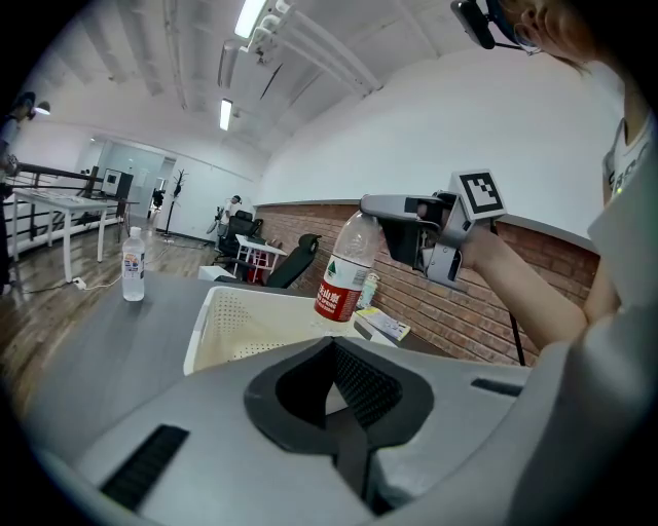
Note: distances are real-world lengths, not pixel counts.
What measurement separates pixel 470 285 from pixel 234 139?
18.480 ft

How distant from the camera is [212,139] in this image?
2994 mm

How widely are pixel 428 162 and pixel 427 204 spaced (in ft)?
2.735

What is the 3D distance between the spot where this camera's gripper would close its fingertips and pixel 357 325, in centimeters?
32.3

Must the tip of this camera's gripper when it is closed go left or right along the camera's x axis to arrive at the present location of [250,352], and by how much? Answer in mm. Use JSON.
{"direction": "left", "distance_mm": 201}

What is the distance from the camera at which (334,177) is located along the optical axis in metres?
1.332

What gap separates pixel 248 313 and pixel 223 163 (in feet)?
16.511

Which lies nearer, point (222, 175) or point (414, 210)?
point (414, 210)

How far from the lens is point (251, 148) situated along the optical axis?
3.703m

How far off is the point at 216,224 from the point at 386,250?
14.119ft

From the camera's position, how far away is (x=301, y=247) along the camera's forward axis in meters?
1.391

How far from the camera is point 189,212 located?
3.278m

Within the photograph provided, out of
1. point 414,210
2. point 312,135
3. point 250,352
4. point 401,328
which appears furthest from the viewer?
point 312,135

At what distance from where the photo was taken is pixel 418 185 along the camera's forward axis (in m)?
0.733

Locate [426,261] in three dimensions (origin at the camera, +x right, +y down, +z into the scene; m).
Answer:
(0.126, 0.001, 0.186)

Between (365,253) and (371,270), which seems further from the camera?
(371,270)

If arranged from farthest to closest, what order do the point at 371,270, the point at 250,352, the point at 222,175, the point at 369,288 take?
the point at 222,175 → the point at 371,270 → the point at 369,288 → the point at 250,352

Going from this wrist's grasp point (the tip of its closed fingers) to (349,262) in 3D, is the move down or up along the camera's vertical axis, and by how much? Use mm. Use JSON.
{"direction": "up", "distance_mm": 51}

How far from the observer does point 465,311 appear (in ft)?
1.908

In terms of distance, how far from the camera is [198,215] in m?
3.456

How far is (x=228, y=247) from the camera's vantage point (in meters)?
2.508

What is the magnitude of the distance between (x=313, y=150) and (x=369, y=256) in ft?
7.301

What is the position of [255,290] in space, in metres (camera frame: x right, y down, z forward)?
(-0.332, 0.132, 0.650)

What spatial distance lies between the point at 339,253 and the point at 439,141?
1014 mm

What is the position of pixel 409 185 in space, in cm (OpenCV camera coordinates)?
(45.1, -42.7, 77.6)

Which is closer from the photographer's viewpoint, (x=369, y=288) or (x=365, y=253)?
(x=365, y=253)

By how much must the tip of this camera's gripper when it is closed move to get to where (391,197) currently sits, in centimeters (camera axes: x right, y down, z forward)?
(7.0, -13.4, 7.4)
